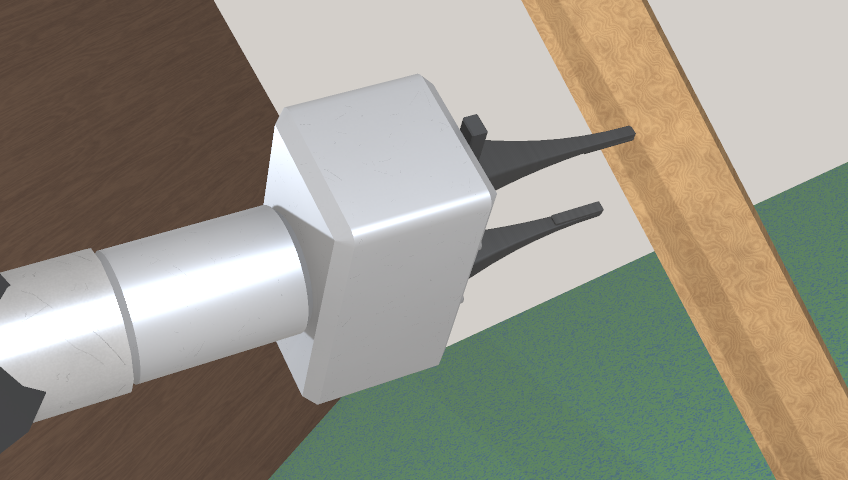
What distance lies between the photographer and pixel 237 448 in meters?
4.614

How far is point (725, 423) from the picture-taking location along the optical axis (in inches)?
129.17

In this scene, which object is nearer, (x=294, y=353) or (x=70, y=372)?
(x=70, y=372)

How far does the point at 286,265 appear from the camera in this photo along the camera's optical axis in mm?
540

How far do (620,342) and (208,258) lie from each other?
12.041 feet

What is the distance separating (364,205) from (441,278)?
0.052 meters

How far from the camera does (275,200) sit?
1.832 ft

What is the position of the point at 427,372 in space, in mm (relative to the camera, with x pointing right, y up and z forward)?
(10, -397, 4867)

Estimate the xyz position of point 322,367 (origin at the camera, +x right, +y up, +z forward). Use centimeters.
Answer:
(-3.6, -4.5, 57.3)

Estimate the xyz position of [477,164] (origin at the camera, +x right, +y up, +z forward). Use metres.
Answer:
(0.018, 0.025, 0.538)

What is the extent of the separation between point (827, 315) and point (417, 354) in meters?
3.089

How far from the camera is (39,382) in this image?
50.9cm

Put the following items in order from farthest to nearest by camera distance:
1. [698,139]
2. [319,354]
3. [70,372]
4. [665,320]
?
[665,320] > [698,139] > [319,354] > [70,372]

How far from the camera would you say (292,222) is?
0.548m

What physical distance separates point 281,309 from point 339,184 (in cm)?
5.1

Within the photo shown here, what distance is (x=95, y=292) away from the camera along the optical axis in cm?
51.6

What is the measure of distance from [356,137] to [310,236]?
0.118 ft

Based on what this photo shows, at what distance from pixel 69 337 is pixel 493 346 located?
426.3cm

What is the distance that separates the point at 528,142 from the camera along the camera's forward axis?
575 mm

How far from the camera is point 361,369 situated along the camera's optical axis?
0.585 metres

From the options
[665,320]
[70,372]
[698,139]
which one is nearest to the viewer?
[70,372]

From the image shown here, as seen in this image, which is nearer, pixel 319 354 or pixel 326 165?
pixel 326 165
